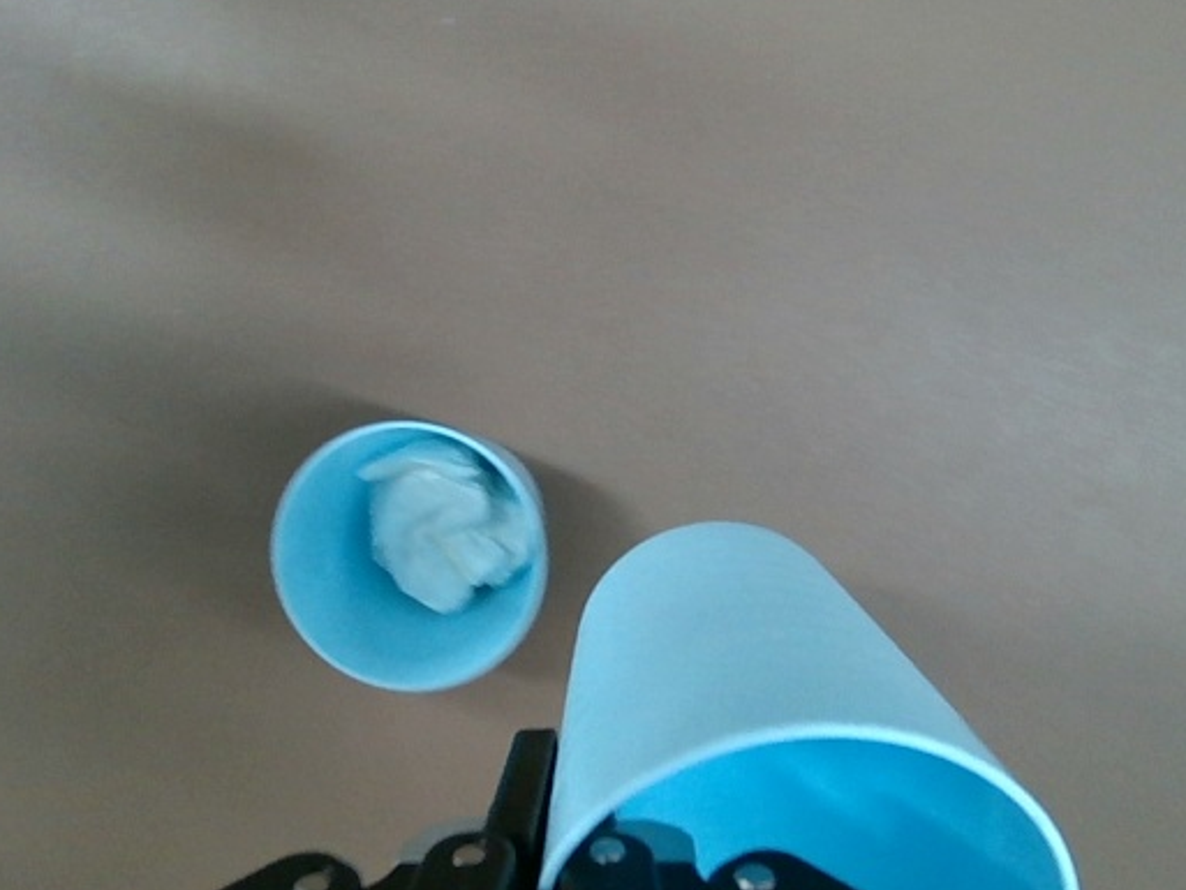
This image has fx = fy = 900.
What depth would a depth sensor at the camera report for the blue cup located at (368, 629)?
A. 6.4 cm
B. 28.2 cm
C. 13.4 cm
D. 59.2 cm

B

Would you say the blue cup located at (368, 629) is wider than 12 cm?
A. Yes
B. No

B

